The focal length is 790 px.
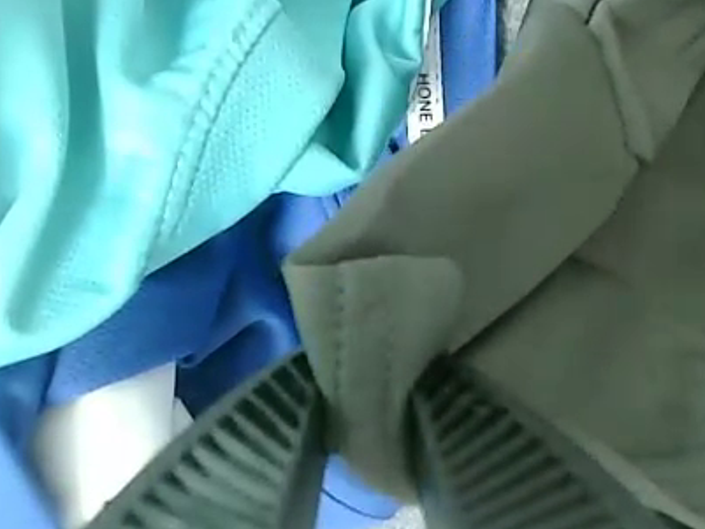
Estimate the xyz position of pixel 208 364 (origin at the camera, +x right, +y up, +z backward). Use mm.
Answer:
(-39, -27, -224)

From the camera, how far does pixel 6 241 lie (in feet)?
0.472

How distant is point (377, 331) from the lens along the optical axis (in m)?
0.117

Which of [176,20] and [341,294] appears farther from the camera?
[176,20]

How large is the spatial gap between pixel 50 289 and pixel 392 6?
0.343ft

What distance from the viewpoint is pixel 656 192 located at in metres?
0.186

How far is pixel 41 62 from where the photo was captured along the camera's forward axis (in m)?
0.136

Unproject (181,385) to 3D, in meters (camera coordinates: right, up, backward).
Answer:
(-0.045, -0.032, -0.220)

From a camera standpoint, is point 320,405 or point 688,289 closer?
point 320,405

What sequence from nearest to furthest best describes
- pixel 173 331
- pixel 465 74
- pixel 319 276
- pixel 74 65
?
pixel 319 276, pixel 74 65, pixel 173 331, pixel 465 74

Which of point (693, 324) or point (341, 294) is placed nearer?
point (341, 294)

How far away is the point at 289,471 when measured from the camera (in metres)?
0.099

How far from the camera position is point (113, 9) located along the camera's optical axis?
146 millimetres

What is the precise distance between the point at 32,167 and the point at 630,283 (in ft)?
0.430

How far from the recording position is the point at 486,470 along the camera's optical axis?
0.099m

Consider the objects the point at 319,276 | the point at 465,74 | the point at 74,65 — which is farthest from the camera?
the point at 465,74

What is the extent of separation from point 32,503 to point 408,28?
131 mm

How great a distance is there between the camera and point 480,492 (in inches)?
3.76

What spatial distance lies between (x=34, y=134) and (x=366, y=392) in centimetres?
7.2

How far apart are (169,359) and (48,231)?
1.93 inches

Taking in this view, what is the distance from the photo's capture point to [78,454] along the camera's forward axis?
17.2cm

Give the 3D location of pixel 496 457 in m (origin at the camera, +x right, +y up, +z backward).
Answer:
(0.018, -0.024, -0.100)

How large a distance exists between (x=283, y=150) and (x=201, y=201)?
2.1 cm
